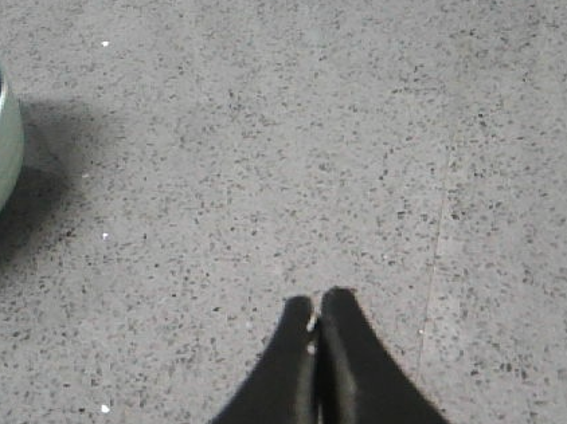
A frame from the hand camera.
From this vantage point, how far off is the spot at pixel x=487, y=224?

That's 258 mm.

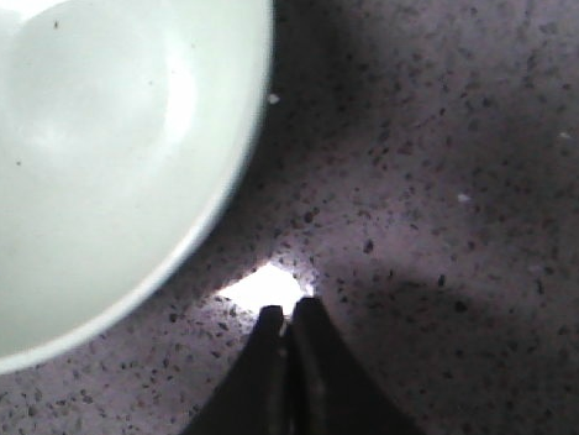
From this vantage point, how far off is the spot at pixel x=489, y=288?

That's 154 mm.

